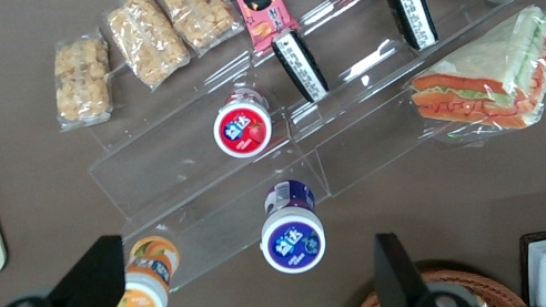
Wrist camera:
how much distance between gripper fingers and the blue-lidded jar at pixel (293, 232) approx. 218 millimetres
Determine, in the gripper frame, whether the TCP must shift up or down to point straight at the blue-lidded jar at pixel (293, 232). down
